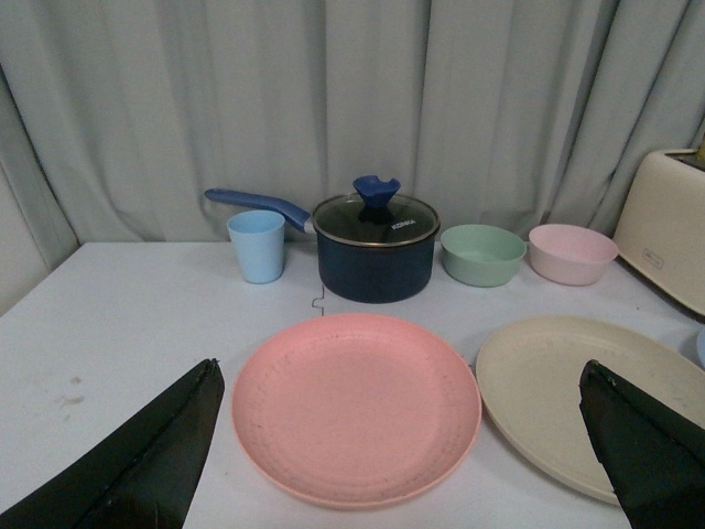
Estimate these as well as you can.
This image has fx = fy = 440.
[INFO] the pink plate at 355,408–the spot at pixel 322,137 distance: 37cm
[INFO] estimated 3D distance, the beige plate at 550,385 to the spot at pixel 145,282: 52cm
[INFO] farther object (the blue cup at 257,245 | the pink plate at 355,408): the blue cup
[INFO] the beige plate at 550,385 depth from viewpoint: 43cm
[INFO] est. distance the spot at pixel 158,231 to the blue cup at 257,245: 23cm
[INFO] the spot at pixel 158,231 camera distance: 70cm
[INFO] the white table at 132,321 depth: 54cm
